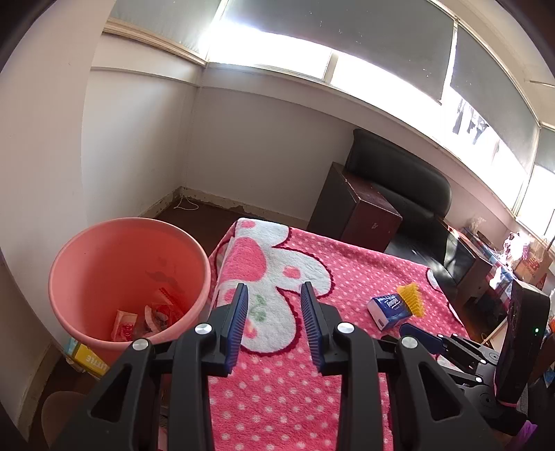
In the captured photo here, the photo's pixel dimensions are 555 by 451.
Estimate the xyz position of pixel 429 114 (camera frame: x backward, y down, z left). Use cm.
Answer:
(-103.4, -85.4, -108.1)

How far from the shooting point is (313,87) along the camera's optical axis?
1.01 meters

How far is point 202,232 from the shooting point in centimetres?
119.7

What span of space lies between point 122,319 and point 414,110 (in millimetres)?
1761

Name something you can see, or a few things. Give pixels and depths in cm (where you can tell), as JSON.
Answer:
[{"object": "brush", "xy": [412, 298], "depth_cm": 30.2}, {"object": "yellow carton", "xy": [86, 357]}, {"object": "pink bin", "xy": [103, 271], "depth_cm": 26.8}, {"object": "tissue pack", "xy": [388, 309], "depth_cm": 29.3}]

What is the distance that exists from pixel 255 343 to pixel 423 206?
1.34 metres

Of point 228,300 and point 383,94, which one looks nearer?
point 228,300

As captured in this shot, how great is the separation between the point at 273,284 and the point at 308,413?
192 mm

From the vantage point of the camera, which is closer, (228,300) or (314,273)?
(228,300)

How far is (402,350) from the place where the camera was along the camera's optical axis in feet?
0.20

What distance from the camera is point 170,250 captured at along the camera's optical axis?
31.8 centimetres

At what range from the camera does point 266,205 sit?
149.1cm

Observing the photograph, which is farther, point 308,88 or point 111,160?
point 308,88

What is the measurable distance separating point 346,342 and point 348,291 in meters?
0.30

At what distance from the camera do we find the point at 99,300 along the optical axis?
0.845 feet

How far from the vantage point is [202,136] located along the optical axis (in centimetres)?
124.6

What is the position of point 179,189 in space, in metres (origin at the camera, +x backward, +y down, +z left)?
(-1.419, -0.339, 0.703)

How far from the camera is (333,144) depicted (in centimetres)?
121.2
